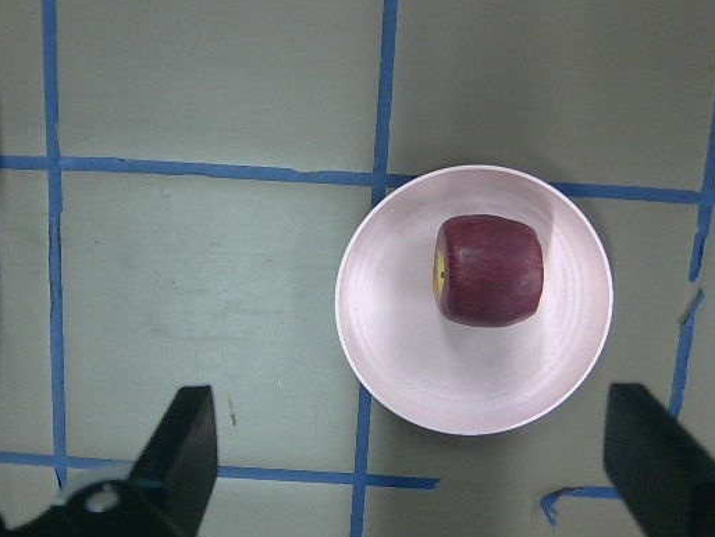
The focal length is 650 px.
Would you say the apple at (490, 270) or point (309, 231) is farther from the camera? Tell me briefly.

Measured from the camera, the farther of the apple at (490, 270) and point (309, 231) is point (309, 231).

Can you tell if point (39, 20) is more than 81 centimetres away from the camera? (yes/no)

no

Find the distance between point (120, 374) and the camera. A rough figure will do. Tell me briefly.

Along the camera's viewing axis, point (120, 374) is 50 centimetres out.

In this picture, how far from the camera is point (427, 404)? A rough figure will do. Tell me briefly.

From the viewpoint of this photo, point (427, 404) is 49 centimetres away.

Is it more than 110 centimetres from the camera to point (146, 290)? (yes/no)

no

